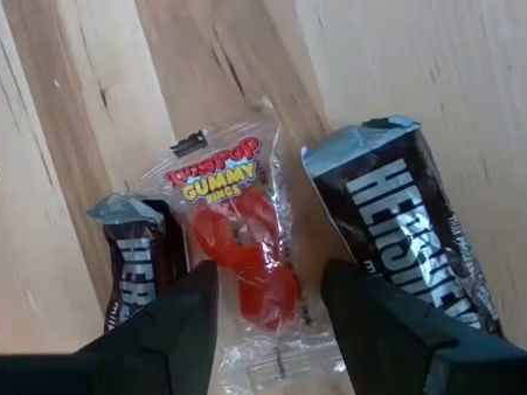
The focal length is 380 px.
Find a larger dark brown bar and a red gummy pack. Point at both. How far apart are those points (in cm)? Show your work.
Larger dark brown bar: at (412, 222), depth ≈ 8.2 cm
Red gummy pack: at (242, 252), depth ≈ 9.8 cm
Offset across the image ≈ 3.8 cm
Depth offset = 9.8 − 8.2 = 1.6 cm
Distance = √(offset across the image² + depth offset²) = √(3.8² + 1.6²) = 4.1 cm
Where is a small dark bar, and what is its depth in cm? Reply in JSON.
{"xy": [140, 263], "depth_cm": 9.9}
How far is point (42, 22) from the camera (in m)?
0.107
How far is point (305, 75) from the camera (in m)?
0.094
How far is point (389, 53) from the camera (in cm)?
8.9
